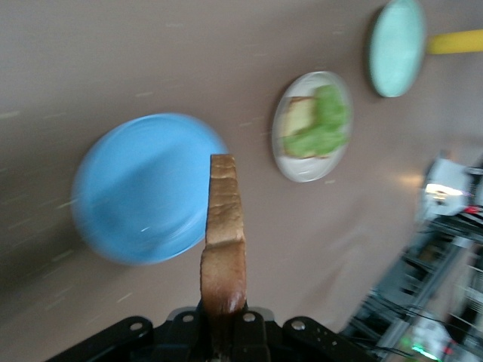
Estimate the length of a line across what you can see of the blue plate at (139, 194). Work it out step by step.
Real size ~ 19.9 cm
Edges: (124, 262), (164, 114)
Size in pixels = sqrt((164 - 124)**2 + (262 - 114)**2) = 153 px
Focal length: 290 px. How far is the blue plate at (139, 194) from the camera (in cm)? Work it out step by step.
Distance from the camera = focal length * real size / size in pixels = 290 * 19.9 / 153 = 37.7 cm
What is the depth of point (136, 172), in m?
0.371
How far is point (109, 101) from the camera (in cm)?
33.6
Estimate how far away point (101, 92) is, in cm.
32.9
